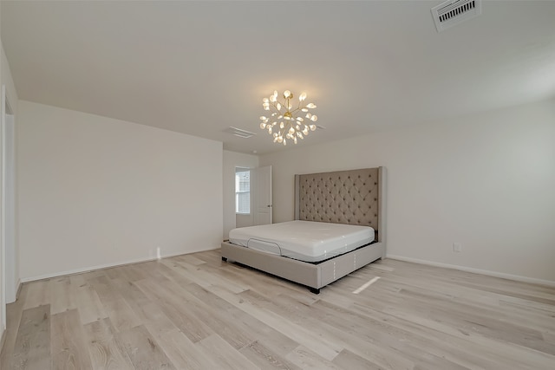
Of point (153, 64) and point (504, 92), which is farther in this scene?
point (504, 92)

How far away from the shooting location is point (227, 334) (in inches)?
75.2

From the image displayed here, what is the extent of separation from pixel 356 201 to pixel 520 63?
9.21 ft

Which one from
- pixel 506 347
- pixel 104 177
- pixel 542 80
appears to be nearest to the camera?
pixel 506 347

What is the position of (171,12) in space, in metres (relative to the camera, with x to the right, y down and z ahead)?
(-0.70, -1.14, 1.54)

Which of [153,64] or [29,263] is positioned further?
[29,263]

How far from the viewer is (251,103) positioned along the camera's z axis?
3.00 m

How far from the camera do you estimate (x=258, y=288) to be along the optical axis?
2873 mm

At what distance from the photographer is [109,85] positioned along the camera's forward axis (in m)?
2.56

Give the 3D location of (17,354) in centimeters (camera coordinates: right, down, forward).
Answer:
(-187, 122, 167)

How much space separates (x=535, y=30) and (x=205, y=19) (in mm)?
2390

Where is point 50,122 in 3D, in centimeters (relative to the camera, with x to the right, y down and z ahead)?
(-311, -86, 319)

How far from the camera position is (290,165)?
5852mm

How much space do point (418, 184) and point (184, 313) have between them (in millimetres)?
3848

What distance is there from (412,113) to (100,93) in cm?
413

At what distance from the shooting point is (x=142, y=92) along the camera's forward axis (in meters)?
2.72

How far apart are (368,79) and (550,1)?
122 cm

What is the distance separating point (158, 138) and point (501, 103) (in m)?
5.21

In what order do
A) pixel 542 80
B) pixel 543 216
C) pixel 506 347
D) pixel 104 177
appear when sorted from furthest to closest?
pixel 104 177
pixel 543 216
pixel 542 80
pixel 506 347

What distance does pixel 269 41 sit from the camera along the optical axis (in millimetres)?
1811

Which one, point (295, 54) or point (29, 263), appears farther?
point (29, 263)

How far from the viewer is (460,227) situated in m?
3.48

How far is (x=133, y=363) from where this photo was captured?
1589 millimetres
